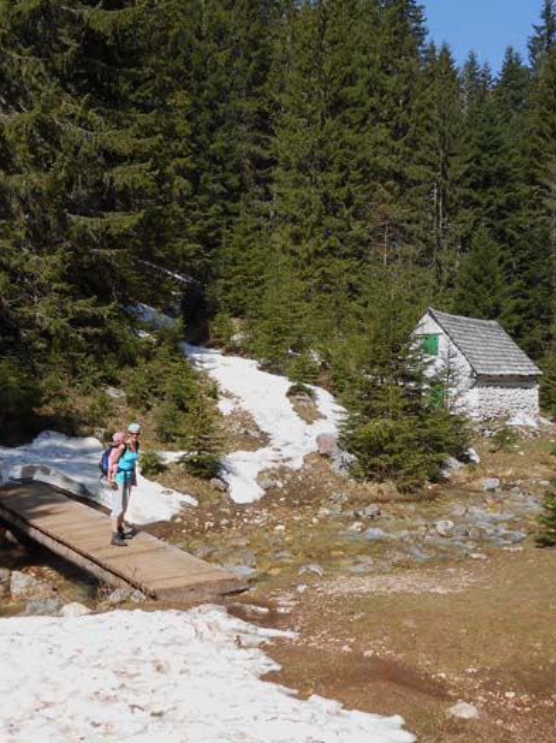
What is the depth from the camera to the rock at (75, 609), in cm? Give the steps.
Edges: (59, 610), (92, 610)
Actual span parallel to the image plane ≈ 40.1 cm
Apparent span = 92 - 59 = 33 px
Focal length ≈ 640 px
Distance = focal length × actual span / apparent span = 640 × 40.1 / 33 = 777.7 cm
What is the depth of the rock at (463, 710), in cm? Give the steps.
Edges: (446, 709), (479, 714)
Actual span parallel to the image plane ≈ 25.9 cm
Apparent span = √((479 - 446)² + (714 - 709)²) = 33 px
Distance = focal length × actual span / apparent span = 640 × 25.9 / 33 = 502.3 cm
